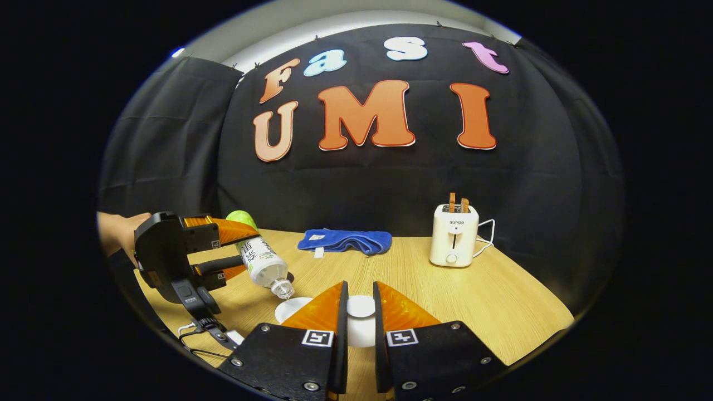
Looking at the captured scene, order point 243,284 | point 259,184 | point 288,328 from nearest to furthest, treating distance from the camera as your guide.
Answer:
point 288,328 → point 243,284 → point 259,184

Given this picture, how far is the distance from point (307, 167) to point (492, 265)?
794 millimetres

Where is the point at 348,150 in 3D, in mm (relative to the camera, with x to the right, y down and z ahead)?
(-36, -245, 660)

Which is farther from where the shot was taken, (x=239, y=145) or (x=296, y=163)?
(x=239, y=145)

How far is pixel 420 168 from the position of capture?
1.933 ft

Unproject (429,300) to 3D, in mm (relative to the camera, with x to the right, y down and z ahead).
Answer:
(148, 223, 296)

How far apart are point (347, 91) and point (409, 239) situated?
0.750 m

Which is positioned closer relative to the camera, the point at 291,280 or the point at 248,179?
the point at 291,280

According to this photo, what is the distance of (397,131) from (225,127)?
1175 mm

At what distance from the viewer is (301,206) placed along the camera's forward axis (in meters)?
0.776

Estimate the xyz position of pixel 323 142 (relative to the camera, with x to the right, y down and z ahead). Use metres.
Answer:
(-0.145, -0.298, 0.684)

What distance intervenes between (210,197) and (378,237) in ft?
3.537

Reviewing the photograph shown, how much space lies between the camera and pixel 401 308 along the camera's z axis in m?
0.100

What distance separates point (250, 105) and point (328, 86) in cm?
58.9

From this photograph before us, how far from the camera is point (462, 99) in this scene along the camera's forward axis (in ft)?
1.466

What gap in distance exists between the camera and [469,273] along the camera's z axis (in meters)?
0.361

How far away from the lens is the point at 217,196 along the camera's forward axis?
918 mm

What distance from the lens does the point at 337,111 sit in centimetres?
63.9

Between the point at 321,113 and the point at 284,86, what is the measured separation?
396 millimetres

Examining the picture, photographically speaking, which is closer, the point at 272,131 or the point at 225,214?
the point at 272,131

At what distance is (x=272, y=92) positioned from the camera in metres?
0.738

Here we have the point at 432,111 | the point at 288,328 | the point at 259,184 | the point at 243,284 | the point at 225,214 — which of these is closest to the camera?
the point at 288,328

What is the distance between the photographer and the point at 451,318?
222 mm
